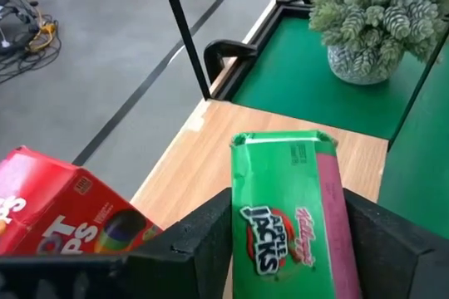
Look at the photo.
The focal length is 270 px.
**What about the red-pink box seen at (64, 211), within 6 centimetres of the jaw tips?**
No

